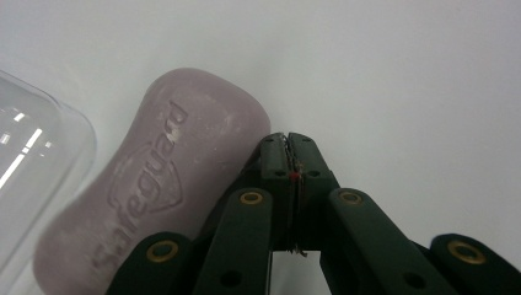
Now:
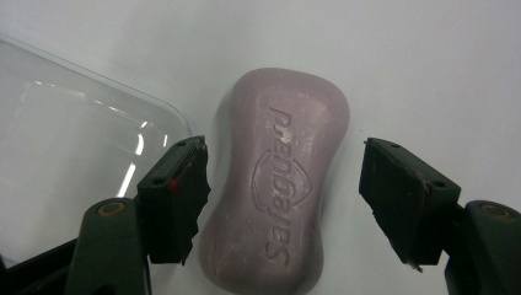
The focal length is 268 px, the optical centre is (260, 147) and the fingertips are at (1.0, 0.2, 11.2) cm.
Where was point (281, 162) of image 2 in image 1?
[157, 159]
